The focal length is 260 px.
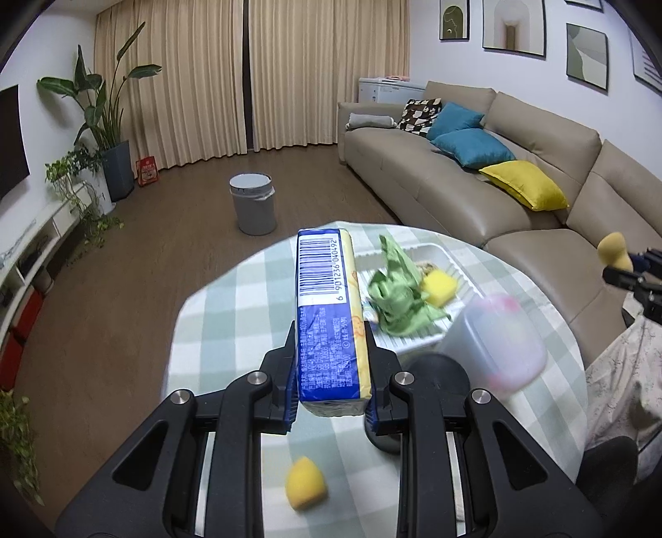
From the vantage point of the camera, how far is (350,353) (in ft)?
0.26

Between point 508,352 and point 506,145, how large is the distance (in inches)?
58.96

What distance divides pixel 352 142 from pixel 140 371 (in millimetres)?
1924

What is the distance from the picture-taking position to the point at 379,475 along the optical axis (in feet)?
0.65

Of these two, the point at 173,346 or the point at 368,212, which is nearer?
the point at 173,346

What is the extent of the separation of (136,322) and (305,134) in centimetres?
244.5

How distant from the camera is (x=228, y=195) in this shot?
1.71m

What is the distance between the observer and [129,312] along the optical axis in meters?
0.90

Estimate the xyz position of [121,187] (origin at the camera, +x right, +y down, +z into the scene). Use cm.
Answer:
(-196.4, -72.3, 173.8)

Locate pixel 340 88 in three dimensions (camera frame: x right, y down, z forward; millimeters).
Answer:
(122, -1880, 2274)

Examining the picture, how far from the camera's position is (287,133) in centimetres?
249.3

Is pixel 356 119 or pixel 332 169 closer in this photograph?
pixel 356 119

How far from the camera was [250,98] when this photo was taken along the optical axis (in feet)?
6.96

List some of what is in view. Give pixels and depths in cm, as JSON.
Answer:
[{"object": "flat blue-and-yellow wrapped tissue pack", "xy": [327, 315], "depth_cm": 8.8}, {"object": "small yellow teardrop sponge", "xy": [306, 482], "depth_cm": 17.0}, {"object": "yellow sponge block", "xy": [439, 286], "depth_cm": 37.9}, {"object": "crumpled green cloth", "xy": [393, 294], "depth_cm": 31.7}, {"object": "table", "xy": [232, 315], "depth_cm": 36.6}]

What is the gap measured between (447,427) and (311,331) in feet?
0.19

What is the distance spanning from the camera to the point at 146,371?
71.2cm

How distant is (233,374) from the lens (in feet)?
0.95

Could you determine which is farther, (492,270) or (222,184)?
(222,184)
